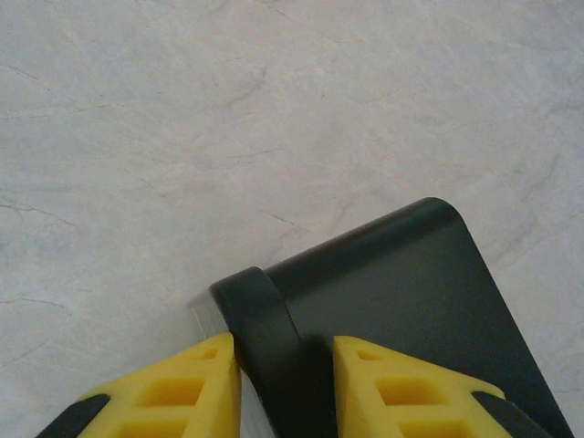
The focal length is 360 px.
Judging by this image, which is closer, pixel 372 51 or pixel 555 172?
pixel 372 51

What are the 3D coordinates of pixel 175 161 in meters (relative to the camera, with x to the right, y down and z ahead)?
(-0.086, -0.045, 0.276)

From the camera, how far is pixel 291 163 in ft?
1.000

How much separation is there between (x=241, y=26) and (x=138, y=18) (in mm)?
88

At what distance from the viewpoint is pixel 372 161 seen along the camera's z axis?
0.330 m

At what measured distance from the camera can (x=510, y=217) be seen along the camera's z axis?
364 millimetres

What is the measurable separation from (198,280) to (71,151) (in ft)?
0.428

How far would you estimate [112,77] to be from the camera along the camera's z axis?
0.911 feet

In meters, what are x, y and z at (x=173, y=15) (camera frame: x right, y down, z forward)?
(-0.098, -0.178, 0.308)

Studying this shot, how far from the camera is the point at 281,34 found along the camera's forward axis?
336 mm

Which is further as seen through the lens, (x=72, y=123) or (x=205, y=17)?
(x=205, y=17)

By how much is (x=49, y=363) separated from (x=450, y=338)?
0.761 ft

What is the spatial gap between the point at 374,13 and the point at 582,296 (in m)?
0.368

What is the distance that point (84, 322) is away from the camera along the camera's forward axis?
232mm

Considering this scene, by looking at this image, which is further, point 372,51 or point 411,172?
point 372,51

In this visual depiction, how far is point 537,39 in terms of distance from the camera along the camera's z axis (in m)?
0.453

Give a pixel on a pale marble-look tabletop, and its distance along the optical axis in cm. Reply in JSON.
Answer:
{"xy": [228, 137], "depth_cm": 29.4}

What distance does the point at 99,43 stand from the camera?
281 mm
